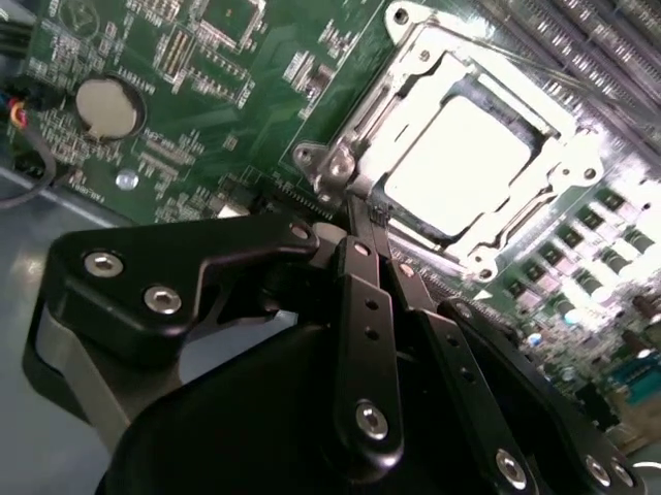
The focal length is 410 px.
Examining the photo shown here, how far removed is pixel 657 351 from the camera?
0.650ft

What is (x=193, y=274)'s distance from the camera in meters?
0.080

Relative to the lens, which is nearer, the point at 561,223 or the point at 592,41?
the point at 592,41

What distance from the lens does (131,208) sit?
16.4cm

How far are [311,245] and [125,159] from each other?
90 millimetres

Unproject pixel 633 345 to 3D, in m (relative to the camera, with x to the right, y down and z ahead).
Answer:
(0.146, 0.048, 0.193)

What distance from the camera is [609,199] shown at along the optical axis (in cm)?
16.1

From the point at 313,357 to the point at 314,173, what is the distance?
3.51 inches

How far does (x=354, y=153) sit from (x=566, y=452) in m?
0.107

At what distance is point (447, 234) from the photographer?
0.531ft

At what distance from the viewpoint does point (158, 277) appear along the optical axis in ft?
0.245

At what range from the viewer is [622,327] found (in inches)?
7.75

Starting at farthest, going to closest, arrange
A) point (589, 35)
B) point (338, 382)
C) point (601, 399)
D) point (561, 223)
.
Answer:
point (601, 399) > point (561, 223) > point (589, 35) > point (338, 382)

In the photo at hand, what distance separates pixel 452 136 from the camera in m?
0.142

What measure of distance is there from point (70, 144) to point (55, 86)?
0.068ft

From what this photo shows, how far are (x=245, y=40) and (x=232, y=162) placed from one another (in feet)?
0.139

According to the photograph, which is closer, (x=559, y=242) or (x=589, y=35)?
(x=589, y=35)

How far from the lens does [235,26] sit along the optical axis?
0.131m

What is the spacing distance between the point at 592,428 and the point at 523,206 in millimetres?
90

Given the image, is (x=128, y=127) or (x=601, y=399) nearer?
(x=128, y=127)

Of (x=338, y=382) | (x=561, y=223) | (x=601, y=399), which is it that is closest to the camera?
(x=338, y=382)

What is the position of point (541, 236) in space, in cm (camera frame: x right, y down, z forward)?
(8.9, -0.4, 17.1)

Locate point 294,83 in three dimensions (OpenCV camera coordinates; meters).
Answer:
(-0.012, -0.056, 0.140)
